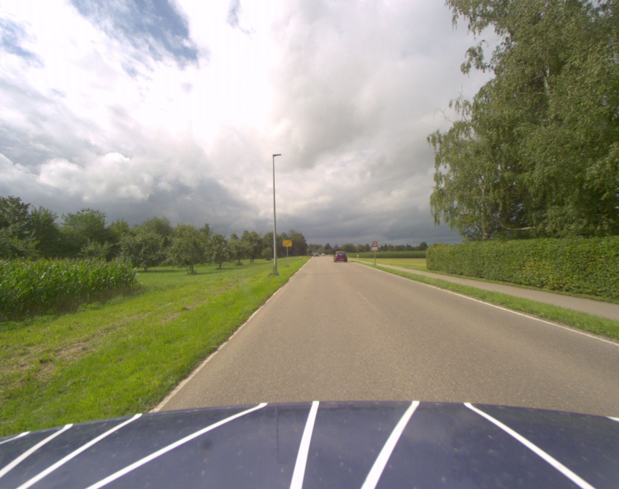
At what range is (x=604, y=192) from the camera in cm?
1052

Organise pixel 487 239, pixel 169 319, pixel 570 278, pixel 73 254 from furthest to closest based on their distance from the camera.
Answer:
pixel 73 254 → pixel 487 239 → pixel 570 278 → pixel 169 319

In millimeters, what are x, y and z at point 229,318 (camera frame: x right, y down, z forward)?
(-2031, 1893, 7522)

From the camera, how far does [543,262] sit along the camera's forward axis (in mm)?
13103

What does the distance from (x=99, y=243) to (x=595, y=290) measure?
56.9 metres

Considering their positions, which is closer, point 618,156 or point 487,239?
point 618,156

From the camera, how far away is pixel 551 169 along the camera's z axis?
13449 millimetres

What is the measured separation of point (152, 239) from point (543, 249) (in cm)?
4177

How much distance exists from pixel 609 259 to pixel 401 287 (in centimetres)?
722

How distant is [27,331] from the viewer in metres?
7.86

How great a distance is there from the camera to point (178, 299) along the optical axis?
1188cm

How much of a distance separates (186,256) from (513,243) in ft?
92.8

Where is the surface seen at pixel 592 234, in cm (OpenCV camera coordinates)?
(1352, -45, 1376)

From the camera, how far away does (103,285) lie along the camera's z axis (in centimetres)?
1291

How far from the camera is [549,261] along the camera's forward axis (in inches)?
504

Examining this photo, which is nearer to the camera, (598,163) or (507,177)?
(598,163)

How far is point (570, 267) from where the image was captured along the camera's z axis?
11.7 metres

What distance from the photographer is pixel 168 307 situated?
10.4m

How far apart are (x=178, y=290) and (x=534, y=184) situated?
1804cm

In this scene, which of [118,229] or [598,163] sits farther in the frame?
[118,229]

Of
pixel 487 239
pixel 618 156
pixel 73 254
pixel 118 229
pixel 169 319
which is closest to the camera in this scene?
pixel 169 319

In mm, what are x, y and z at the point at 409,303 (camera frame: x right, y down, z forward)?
(3055, 1788, 8829)

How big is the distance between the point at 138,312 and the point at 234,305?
3093 mm
